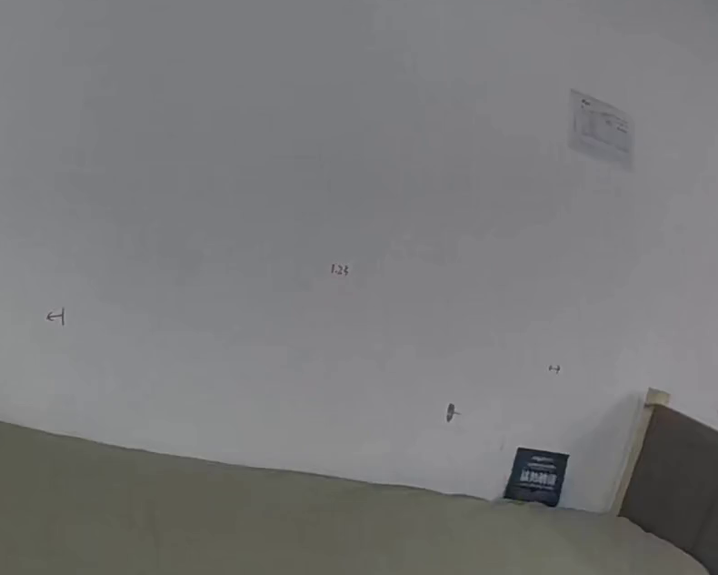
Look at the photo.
Input: Tell me how far into the scene the spot at pixel (x=572, y=461) sits, measured from the camera. Use a full sentence.
Output: The scene depth at the spot at pixel (x=572, y=461) is 136 centimetres.
Input: For this image, is the camera closer to the spot at pixel (x=214, y=438) or not, when compared with the spot at pixel (x=41, y=570)? Write 1 for yes and 0 for no.
Output: 0
Input: Straight-line distance, the spot at pixel (x=41, y=570) to the spot at pixel (x=214, y=438)? Use a full sentence.
Output: Going straight from the spot at pixel (x=41, y=570) to the spot at pixel (x=214, y=438) covers 64 centimetres.
Input: Looking at this photo, what's the depth of the spot at pixel (x=292, y=204)? Use a full sentence.
Output: From the viewpoint of this photo, the spot at pixel (x=292, y=204) is 117 centimetres away.
Input: please estimate depth for the spot at pixel (x=548, y=65)
Use a full sentence.
Output: From the look of it, the spot at pixel (x=548, y=65) is 130 centimetres from the camera.
Input: Give me the depth of the spot at pixel (x=394, y=74). Use a full sentence.
Output: The range from the camera to the spot at pixel (x=394, y=74) is 121 centimetres.
